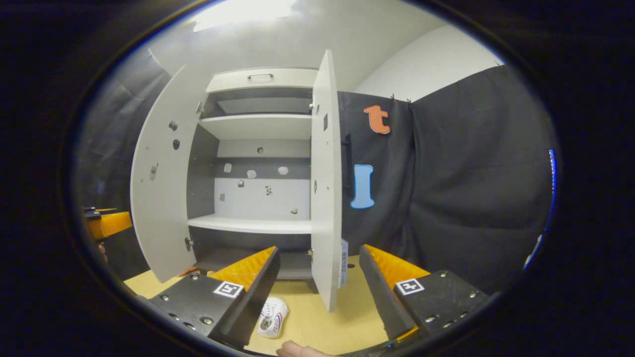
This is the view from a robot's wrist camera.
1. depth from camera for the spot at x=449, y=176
30.4in
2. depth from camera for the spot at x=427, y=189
37.0in
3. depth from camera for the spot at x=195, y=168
20.6in
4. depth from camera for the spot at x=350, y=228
40.1in
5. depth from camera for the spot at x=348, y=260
37.5in
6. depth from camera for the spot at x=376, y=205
40.7in
